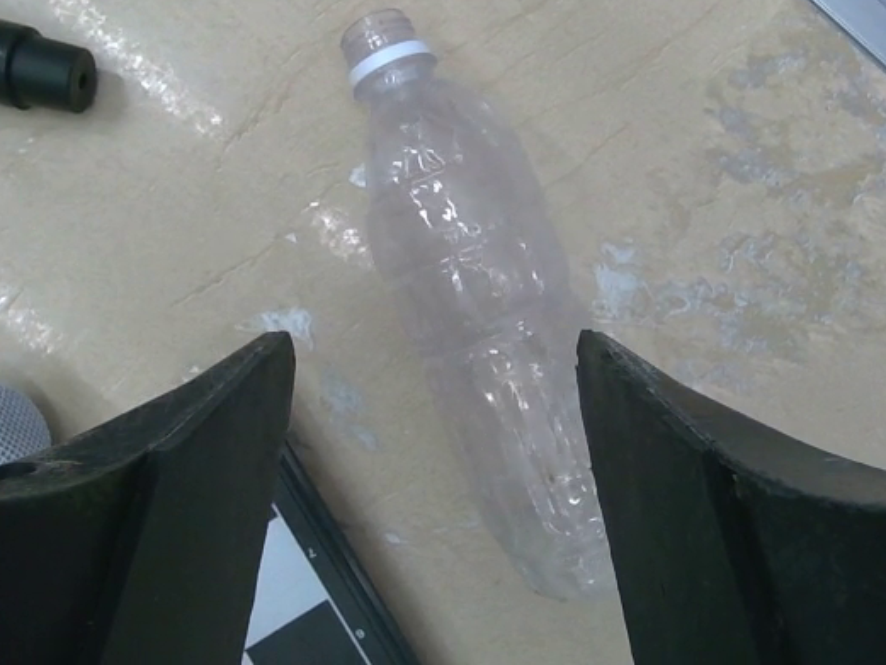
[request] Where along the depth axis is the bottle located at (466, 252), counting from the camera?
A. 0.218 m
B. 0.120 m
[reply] A.
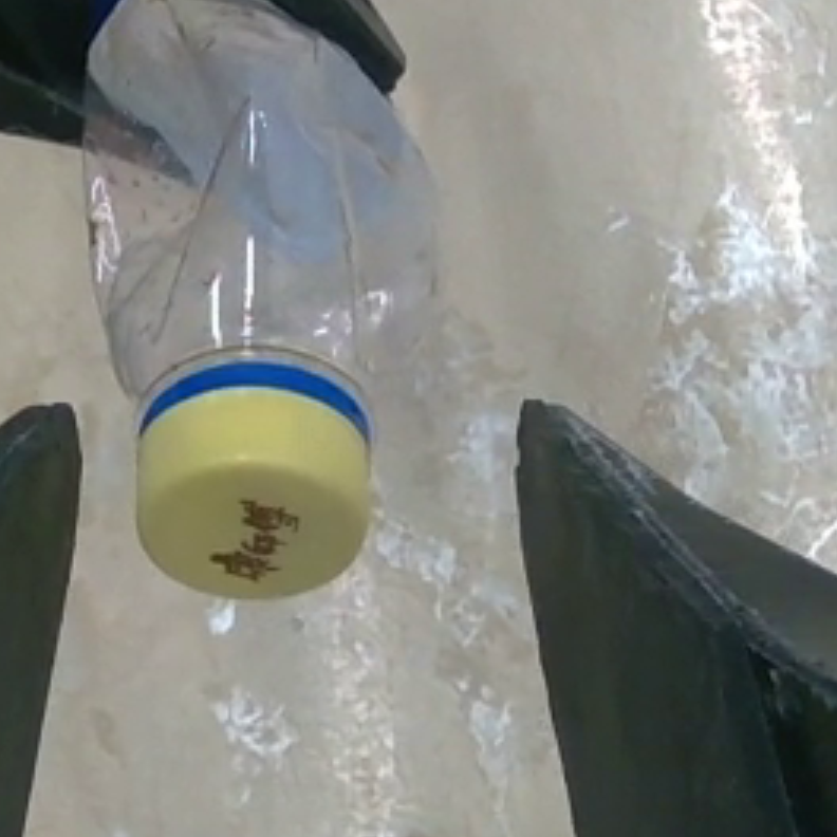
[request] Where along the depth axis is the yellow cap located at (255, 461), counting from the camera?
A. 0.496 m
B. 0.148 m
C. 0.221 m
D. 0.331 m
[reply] B.
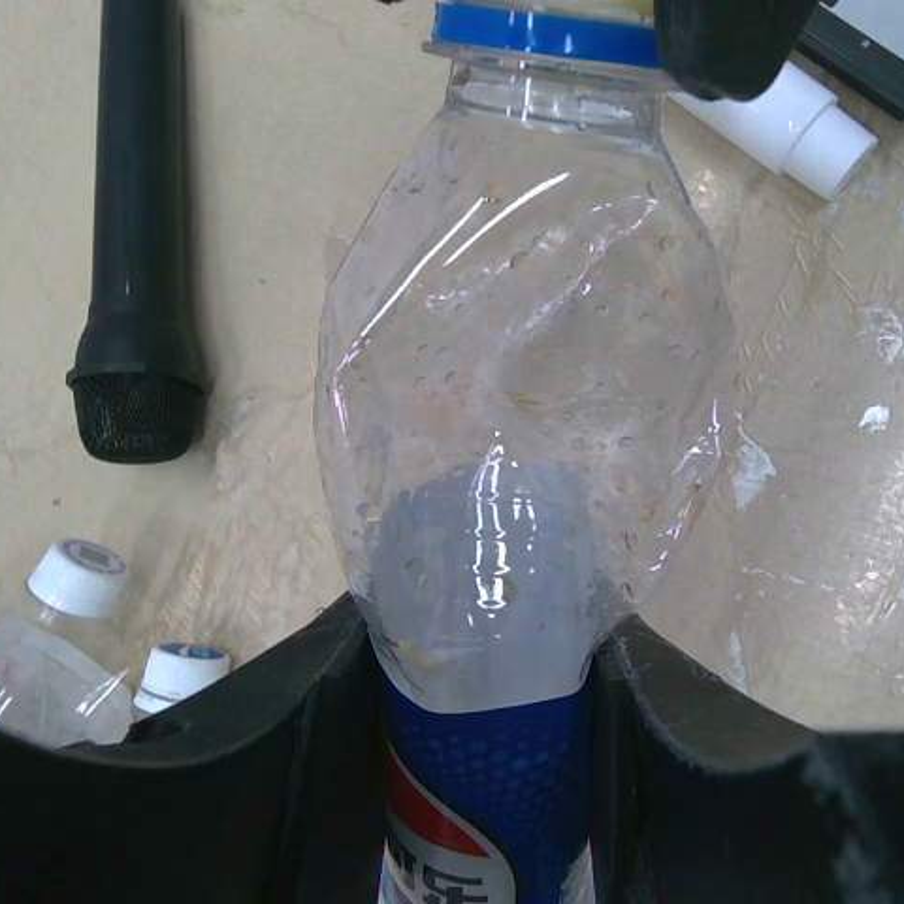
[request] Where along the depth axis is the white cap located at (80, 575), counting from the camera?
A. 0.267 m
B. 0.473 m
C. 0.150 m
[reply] A.
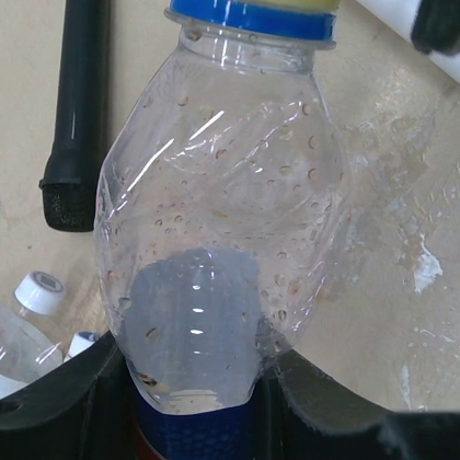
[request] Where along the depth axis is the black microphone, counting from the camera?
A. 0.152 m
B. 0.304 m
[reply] B.
